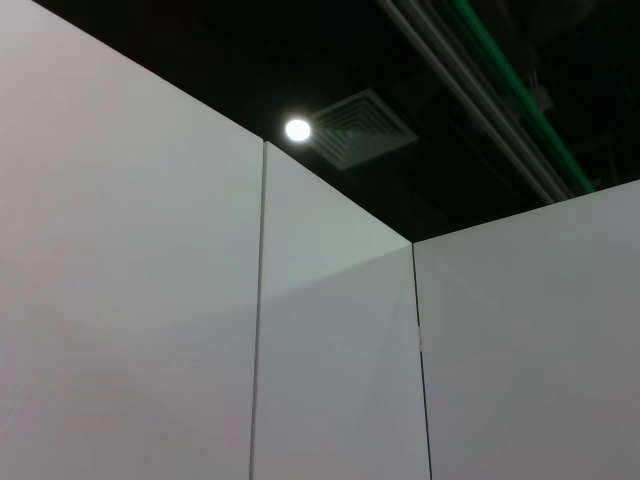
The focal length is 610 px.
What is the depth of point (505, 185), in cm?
452.1
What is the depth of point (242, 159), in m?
0.790
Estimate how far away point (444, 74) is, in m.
2.840
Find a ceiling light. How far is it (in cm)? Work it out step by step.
Position in the image: (296, 128)
Edges: (284, 130), (310, 130)
Size in the image = 310 - 284 = 26 px
Real size ≈ 15.3 cm
Depth = focal length × real size / size in the image = 610 × 15.3 / 26 = 359.0 cm
